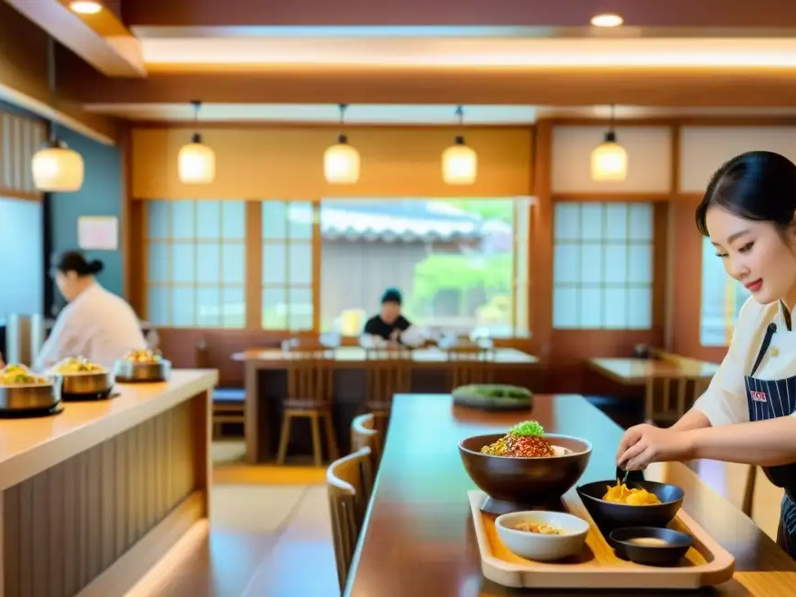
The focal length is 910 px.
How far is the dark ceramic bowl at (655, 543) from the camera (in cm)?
141.9
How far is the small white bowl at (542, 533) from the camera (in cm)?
140.7
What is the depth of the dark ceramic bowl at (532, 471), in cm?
168.2
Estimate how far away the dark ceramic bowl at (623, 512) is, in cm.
155.1
